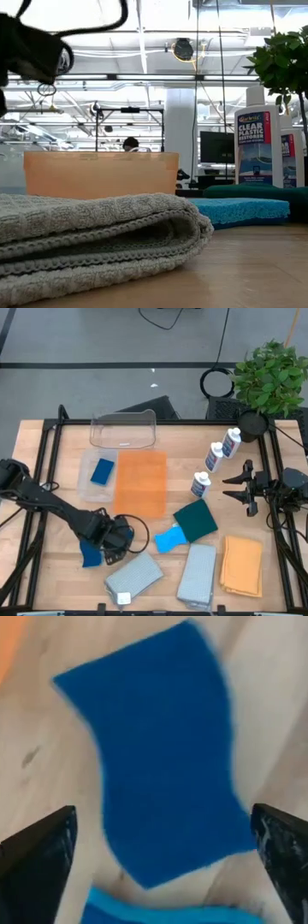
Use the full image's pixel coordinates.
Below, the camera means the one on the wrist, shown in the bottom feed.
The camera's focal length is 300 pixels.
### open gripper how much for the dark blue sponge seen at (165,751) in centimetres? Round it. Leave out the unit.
7

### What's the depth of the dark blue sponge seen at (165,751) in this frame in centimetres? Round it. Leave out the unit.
14

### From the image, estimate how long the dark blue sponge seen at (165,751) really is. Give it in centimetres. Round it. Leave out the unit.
12

